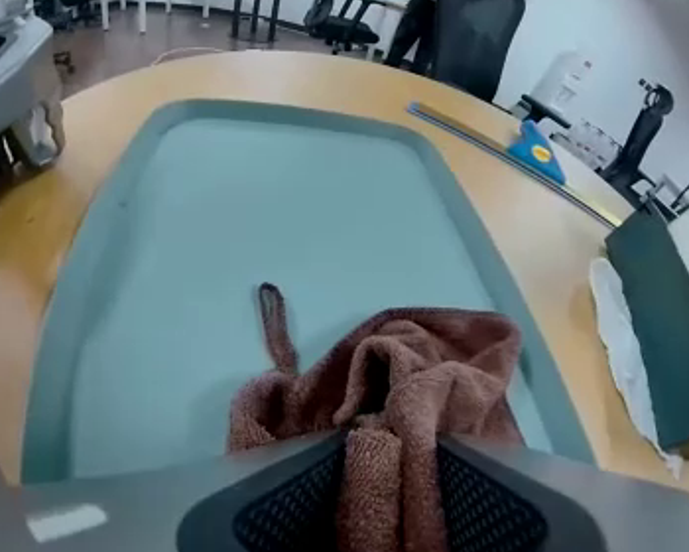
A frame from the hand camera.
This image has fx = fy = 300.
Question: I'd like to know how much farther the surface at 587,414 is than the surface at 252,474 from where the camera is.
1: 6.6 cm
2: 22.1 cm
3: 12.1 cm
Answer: 1

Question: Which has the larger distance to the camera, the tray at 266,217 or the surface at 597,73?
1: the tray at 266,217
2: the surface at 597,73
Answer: 2

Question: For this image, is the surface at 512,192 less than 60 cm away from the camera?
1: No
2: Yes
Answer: 2

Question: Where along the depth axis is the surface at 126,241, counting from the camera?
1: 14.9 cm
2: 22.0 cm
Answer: 1

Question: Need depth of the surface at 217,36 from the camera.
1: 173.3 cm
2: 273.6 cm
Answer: 2

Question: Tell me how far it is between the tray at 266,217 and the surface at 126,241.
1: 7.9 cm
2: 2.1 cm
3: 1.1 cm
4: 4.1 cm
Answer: 1

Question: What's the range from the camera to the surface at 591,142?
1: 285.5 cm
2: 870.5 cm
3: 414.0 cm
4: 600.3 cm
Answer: 1

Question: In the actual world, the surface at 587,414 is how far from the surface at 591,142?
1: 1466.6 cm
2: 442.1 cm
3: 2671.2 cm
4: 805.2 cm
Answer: 2

